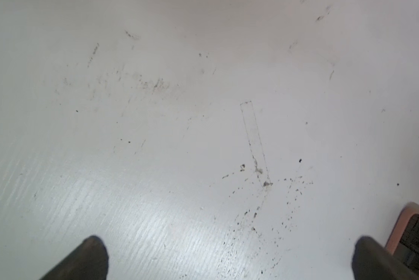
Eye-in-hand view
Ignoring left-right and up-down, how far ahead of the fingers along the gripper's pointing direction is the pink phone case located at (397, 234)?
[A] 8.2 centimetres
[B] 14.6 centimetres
B
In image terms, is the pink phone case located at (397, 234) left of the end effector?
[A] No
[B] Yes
A
